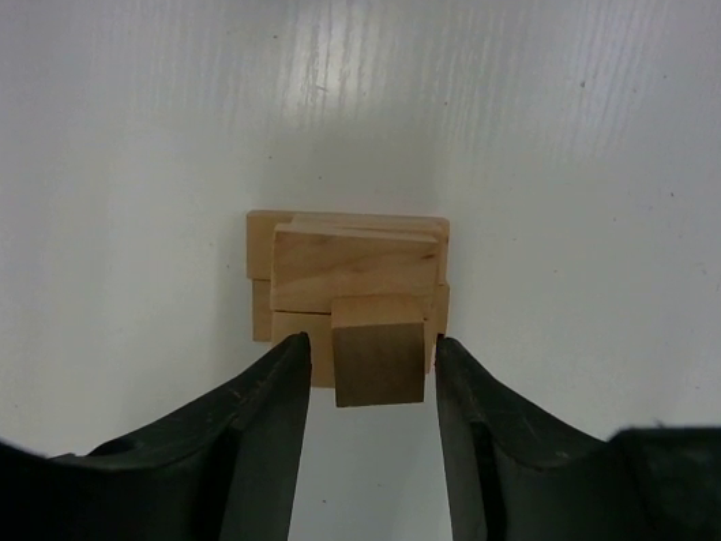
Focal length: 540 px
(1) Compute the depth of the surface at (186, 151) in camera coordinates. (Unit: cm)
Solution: Close to 20.1 cm.
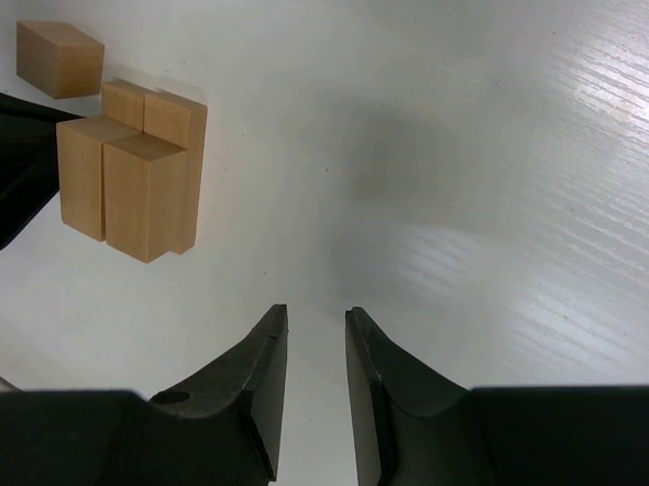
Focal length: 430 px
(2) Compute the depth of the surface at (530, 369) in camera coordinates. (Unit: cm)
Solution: Close to 18.5 cm.
